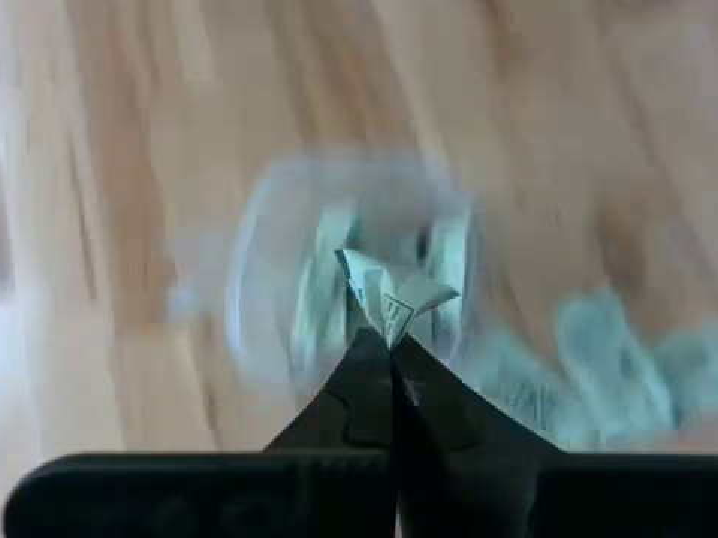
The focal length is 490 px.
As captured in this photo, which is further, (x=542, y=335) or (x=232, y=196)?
(x=232, y=196)

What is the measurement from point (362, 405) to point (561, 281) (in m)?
0.160

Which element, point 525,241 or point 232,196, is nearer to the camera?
point 525,241

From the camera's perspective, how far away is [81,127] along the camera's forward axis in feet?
0.839

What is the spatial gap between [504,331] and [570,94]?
0.356ft

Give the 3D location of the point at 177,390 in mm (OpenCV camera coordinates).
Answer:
(-87, 58, 228)

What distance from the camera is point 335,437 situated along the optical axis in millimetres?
61

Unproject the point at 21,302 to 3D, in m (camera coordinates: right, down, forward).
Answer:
(-0.177, 0.018, 0.248)

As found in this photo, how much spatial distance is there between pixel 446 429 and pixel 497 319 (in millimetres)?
151

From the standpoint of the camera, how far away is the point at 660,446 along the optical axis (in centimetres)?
19.0

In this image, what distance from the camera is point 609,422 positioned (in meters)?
0.188

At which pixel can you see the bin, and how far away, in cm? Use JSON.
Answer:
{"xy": [277, 277], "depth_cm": 22.7}

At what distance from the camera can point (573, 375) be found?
7.64 inches

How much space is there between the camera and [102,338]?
0.238 m

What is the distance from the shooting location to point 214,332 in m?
0.228

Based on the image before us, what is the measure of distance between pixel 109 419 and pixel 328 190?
0.154 meters

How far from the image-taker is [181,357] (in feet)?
0.752
